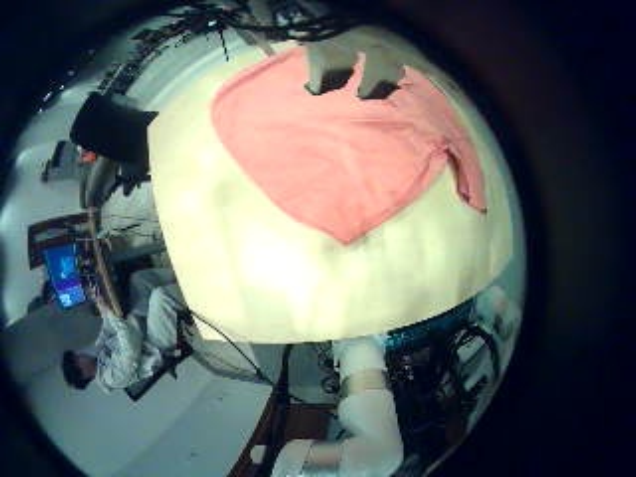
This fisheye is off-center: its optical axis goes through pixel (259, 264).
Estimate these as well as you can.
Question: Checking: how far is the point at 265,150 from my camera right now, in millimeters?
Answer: The camera is 220 millimeters from the point at 265,150.

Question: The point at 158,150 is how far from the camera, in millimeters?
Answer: Around 316 millimeters.

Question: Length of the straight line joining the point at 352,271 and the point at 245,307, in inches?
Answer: Looks like 9.1 inches.

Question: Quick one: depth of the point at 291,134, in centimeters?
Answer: About 19.6 centimeters.

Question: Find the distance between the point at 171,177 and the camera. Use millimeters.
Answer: 318 millimeters.

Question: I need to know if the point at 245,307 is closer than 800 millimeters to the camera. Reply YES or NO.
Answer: YES.

